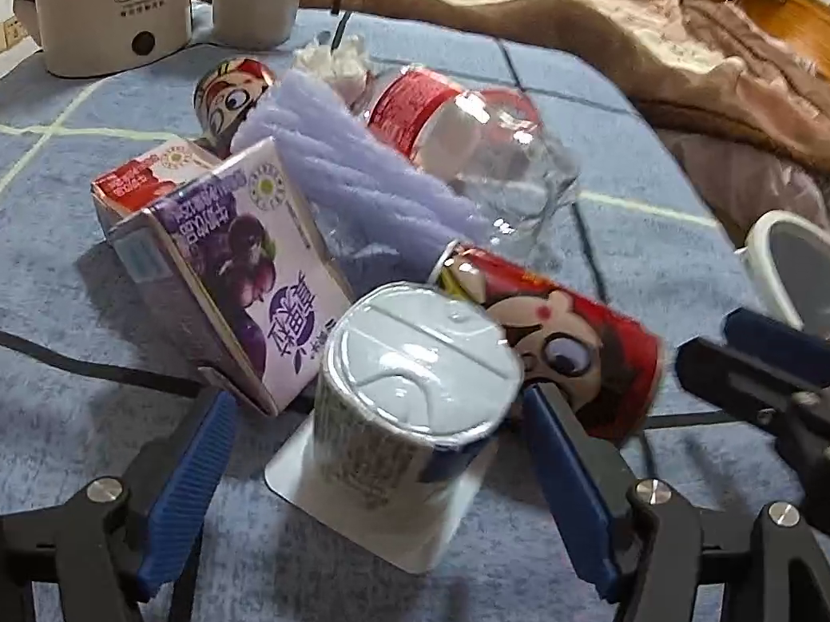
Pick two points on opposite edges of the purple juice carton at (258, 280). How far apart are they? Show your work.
Real size ≈ 5.8 cm
Edge pixels: (169, 335), (323, 241)
Size in pixels = √((323 - 169)² + (335 - 241)²) = 180 px
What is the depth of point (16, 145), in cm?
24.6
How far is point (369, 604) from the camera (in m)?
0.118
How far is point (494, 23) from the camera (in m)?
0.605
